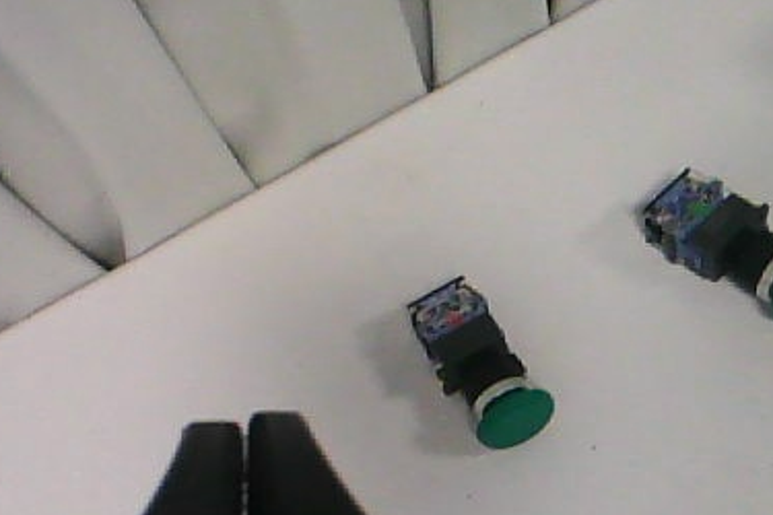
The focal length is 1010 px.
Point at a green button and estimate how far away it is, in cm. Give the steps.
Location: (520, 413)
Edges: (478, 439), (551, 395)
Size in pixels = sqrt((551 - 478)**2 + (439 - 395)**2) = 85 px
True size ~ 3.8 cm
Distance = focal length * true size / size in pixels = 1010 * 3.8 / 85 = 45.2 cm
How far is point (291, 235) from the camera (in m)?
0.559
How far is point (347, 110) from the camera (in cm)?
56.4
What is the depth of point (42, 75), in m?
0.435
